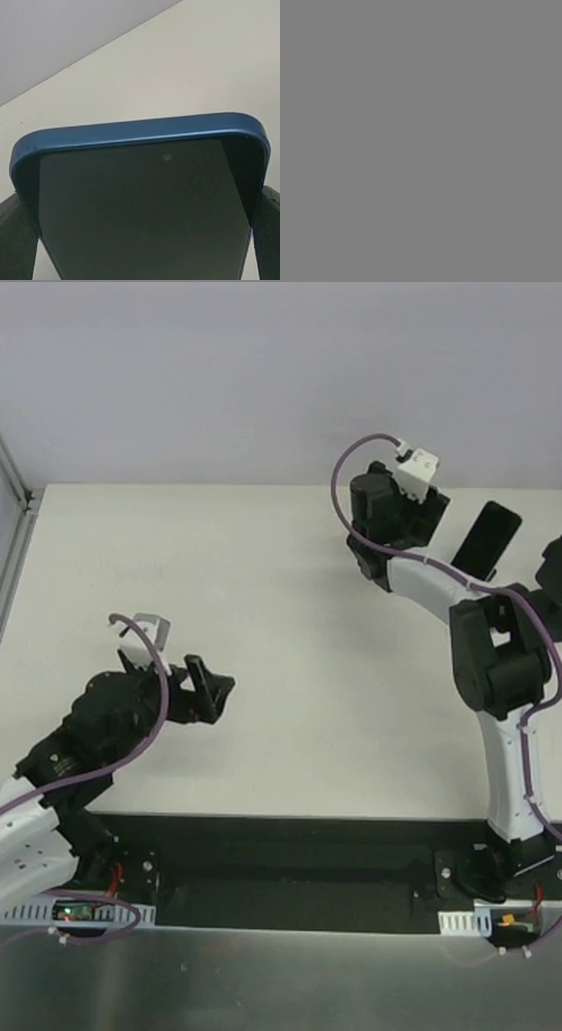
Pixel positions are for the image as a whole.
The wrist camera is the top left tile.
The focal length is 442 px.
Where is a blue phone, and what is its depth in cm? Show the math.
Position in the image: (143, 230)
Edge pixels: (39, 238), (255, 218)
Size in the image = sqrt((255 - 39)^2 + (238 - 218)^2) = 217 px
Actual size ≈ 7.0 cm
Depth = focal length * actual size / size in the image = 442 * 7.0 / 217 = 14.3 cm
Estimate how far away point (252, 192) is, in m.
0.13
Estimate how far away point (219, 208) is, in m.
0.13
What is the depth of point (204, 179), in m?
0.12
